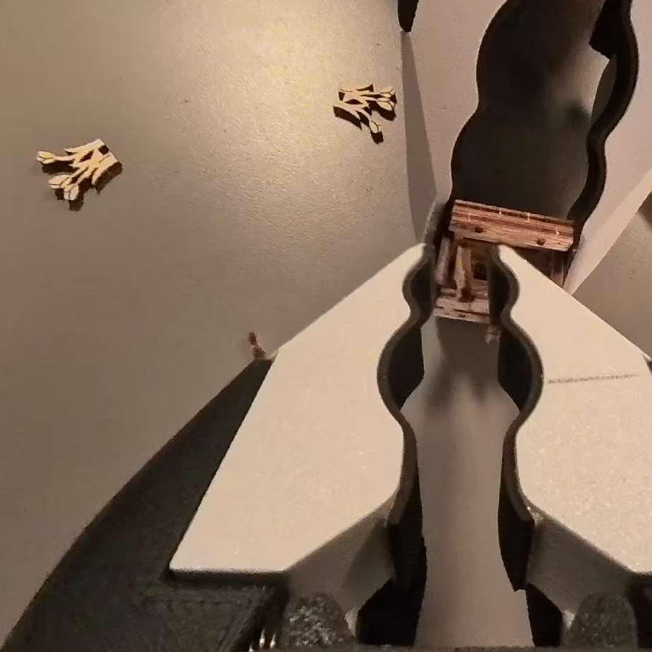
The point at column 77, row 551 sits 77mm from the camera.
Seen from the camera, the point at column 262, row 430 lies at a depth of 88mm.
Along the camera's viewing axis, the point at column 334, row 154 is 192mm out.
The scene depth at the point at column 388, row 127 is 192mm.
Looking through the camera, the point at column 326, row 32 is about 205mm away.
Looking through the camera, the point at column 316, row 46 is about 203mm away.
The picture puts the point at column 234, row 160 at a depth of 195mm.
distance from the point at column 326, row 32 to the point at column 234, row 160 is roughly 60mm
